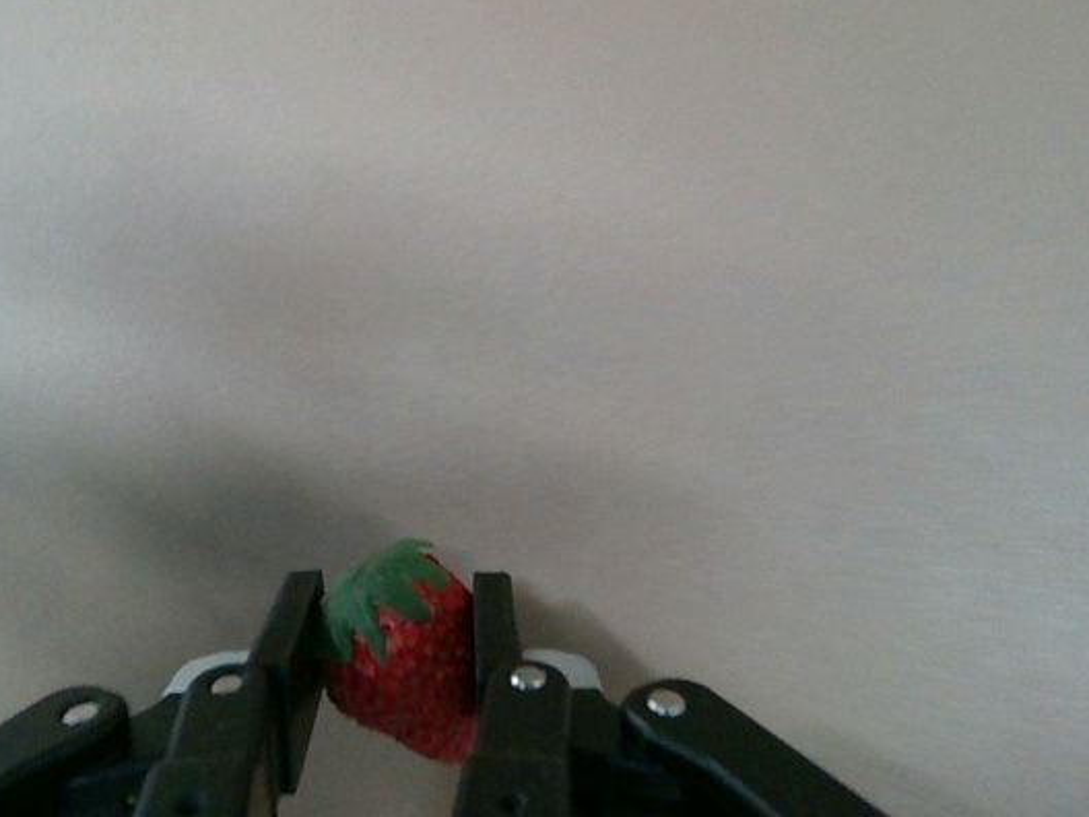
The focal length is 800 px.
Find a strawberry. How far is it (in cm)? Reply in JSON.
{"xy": [397, 611], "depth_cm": 13.7}
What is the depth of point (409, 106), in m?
0.219
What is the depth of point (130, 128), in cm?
25.3
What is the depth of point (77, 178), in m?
0.256
